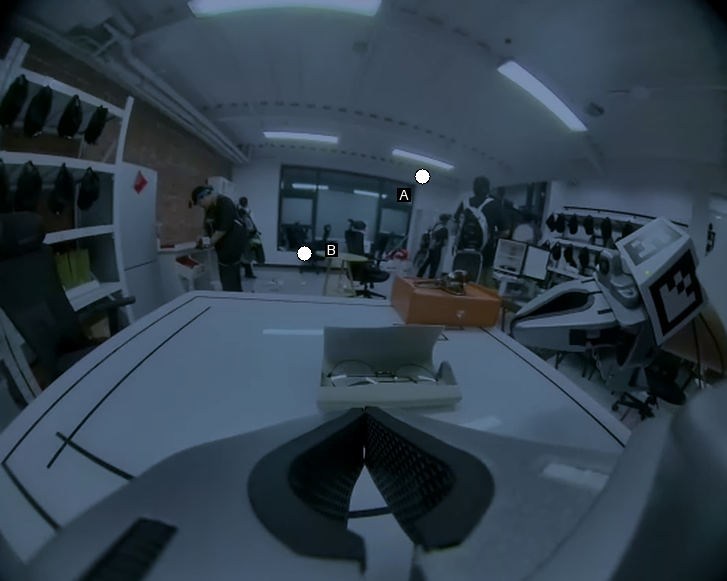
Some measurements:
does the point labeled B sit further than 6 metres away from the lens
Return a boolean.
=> False
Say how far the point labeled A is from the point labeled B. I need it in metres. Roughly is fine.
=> Approx. 3.6 metres.
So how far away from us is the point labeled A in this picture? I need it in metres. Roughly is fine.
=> Approx. 4.8 metres.
